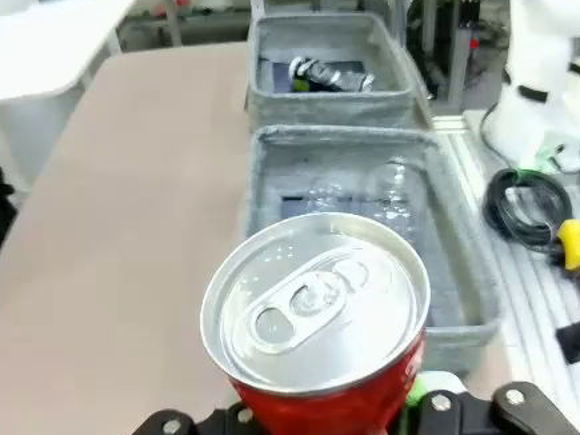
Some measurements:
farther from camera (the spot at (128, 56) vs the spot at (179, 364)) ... the spot at (128, 56)
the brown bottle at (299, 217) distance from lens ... not in view
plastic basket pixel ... (464, 259)
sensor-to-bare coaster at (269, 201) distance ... bare coaster not visible
